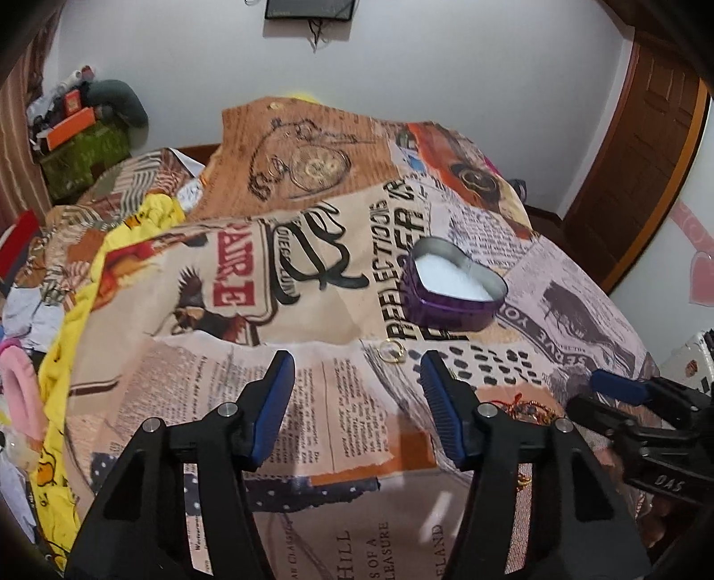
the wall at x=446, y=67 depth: 1032 mm
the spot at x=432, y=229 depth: 332 mm
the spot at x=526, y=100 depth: 1135 mm
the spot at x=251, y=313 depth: 222 mm
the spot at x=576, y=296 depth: 277 mm
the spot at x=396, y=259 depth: 294 mm
